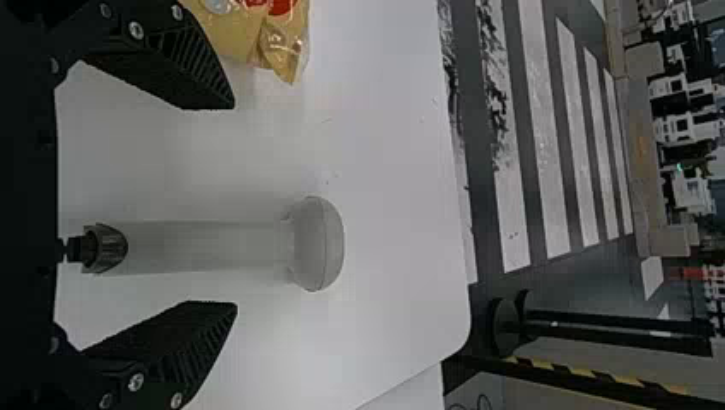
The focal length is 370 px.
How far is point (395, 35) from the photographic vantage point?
17.38 inches

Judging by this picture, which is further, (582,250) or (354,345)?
(582,250)

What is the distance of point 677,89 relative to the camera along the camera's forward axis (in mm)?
6919

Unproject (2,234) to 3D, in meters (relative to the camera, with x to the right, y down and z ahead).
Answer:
(-0.091, 0.008, 0.092)

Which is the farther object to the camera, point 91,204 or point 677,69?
point 677,69

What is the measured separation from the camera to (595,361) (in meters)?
1.913

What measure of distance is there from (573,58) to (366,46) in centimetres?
428.0

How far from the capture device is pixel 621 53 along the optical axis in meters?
5.218

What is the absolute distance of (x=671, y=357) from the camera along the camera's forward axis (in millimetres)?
1805

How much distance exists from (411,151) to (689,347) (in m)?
1.793

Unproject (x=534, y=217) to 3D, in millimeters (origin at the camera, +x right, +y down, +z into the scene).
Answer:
(1186, 103, 2646)

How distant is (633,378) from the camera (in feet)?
5.463

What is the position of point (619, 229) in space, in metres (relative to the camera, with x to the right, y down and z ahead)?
(3.083, 0.324, 4.518)

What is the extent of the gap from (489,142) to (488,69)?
0.497 m

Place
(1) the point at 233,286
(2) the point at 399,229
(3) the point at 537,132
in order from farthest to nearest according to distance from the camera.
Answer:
(3) the point at 537,132, (2) the point at 399,229, (1) the point at 233,286

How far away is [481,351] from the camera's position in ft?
6.368

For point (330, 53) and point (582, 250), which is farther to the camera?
point (582, 250)

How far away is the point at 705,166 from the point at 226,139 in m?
9.704

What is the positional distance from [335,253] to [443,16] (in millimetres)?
2132

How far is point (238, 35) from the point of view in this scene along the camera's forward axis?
0.794ft

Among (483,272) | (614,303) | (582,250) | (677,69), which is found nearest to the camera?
(483,272)

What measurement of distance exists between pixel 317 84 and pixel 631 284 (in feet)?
18.532

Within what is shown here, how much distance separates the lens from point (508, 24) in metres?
2.679
